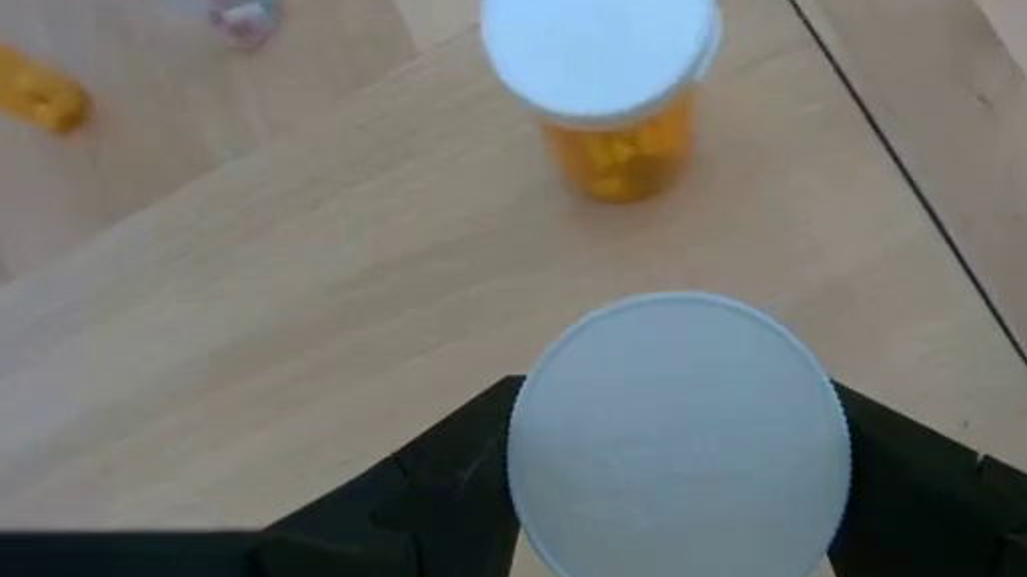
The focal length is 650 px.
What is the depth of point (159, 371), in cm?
19.2
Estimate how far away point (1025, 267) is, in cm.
21.1
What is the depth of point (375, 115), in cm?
19.8
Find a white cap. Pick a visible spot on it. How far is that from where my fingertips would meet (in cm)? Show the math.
Where the fingertips would meet: at (659, 399), depth ≈ 10.9 cm
White cap: at (599, 1), depth ≈ 12.3 cm
Forward = object depth − fingertip depth = 12.3 − 10.9 = 1.4 cm
Right of the fingertips ≈ -1.0 cm
Down from the fingertips ≈ -7.3 cm
Distance = √(forward² + right² + down²) = √(1.4² + (-1.0)² + (-7.3)²) = 7.5 cm
